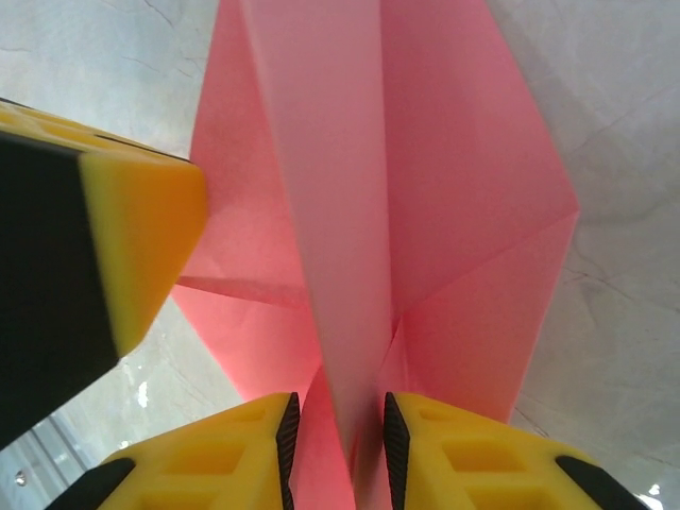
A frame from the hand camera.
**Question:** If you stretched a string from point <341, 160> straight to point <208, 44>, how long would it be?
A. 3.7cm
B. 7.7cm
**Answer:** B. 7.7cm

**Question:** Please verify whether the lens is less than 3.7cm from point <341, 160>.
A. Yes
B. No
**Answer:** B. No

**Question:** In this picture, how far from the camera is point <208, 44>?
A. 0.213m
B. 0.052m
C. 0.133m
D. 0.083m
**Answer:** C. 0.133m

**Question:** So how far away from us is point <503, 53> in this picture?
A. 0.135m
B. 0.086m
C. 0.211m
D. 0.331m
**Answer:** B. 0.086m

